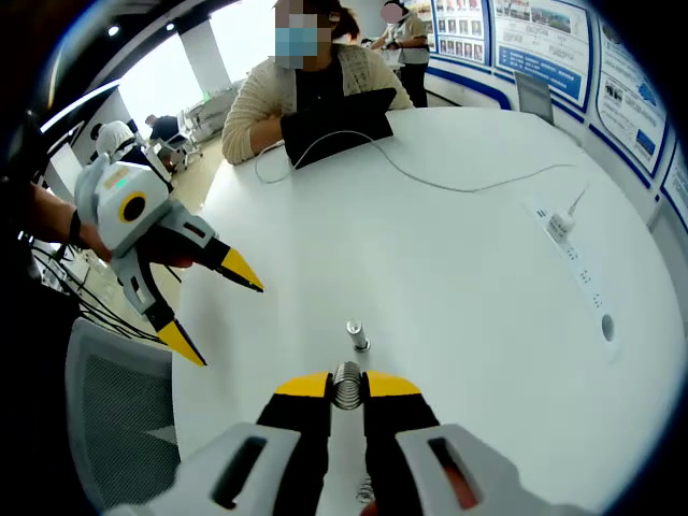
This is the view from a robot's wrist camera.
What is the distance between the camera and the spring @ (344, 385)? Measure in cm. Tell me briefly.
The distance between the lens and the spring @ (344, 385) is 9.9 cm.

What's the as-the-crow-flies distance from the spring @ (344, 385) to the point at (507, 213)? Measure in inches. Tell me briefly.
Straight-line distance, the spring @ (344, 385) to the point at (507, 213): 12.7 in.

